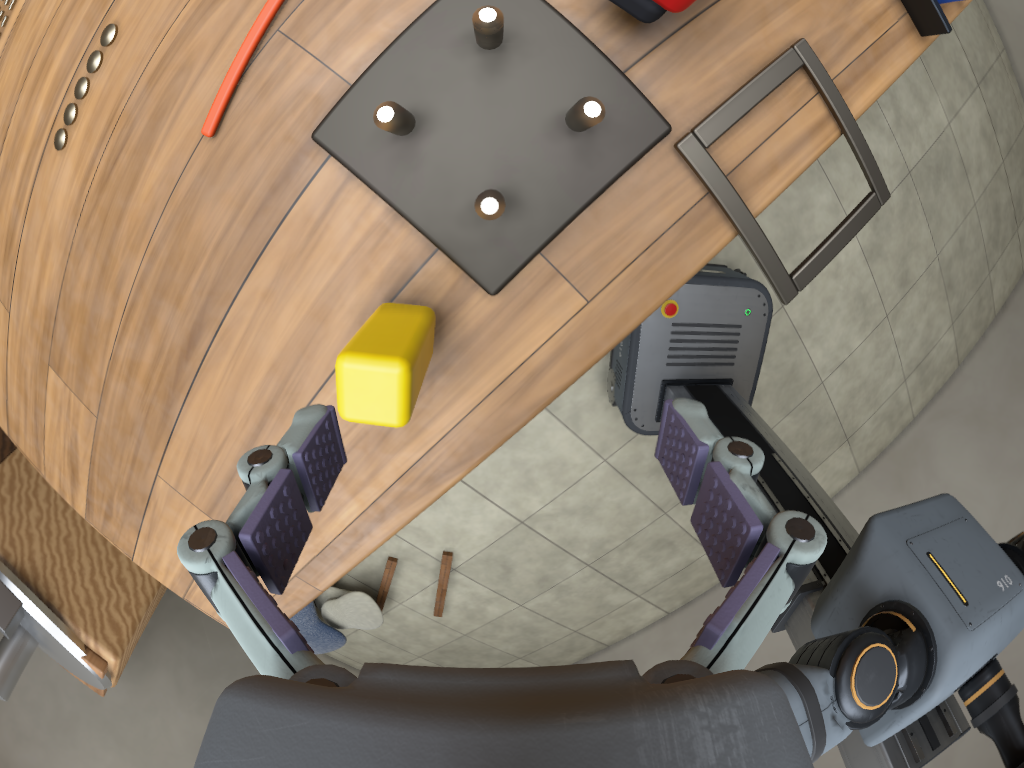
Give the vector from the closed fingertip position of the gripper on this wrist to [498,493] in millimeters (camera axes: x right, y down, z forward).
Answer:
(-46, 392, 1439)

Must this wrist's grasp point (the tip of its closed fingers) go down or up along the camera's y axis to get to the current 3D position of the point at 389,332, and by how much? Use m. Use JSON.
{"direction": "up", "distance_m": 0.053}

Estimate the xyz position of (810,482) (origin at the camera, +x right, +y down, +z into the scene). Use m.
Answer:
(0.595, 0.196, 0.708)

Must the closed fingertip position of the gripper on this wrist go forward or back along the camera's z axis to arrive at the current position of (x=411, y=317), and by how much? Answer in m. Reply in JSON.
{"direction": "forward", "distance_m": 0.202}

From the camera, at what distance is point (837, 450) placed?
157.2 centimetres

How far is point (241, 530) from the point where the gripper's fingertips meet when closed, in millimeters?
83

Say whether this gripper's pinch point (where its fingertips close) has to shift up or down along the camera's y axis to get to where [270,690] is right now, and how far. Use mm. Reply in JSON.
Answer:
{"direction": "down", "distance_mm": 23}

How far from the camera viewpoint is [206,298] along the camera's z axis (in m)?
0.365

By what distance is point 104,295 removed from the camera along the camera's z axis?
0.351 metres

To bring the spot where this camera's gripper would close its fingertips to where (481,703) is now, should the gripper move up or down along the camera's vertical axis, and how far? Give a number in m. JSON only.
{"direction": "down", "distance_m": 0.023}

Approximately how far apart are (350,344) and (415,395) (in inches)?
2.31

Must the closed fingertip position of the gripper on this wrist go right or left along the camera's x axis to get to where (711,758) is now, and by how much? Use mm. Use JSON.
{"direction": "right", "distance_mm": 26}

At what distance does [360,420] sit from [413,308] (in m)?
0.120

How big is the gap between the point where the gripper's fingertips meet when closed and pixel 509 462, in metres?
1.399

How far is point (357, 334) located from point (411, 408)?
6.8 centimetres

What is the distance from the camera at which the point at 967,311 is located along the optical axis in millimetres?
1261

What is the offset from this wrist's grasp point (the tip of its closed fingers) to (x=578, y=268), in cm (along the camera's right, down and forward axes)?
(6.3, -11.7, 23.1)

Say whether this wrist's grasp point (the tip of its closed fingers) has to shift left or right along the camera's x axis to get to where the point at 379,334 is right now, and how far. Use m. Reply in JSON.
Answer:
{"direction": "left", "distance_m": 0.091}

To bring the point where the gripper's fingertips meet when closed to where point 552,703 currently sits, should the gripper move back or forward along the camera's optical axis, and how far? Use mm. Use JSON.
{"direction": "back", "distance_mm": 97}

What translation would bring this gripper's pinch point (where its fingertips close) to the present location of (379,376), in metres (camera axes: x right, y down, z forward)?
(-0.081, -0.020, 0.130)
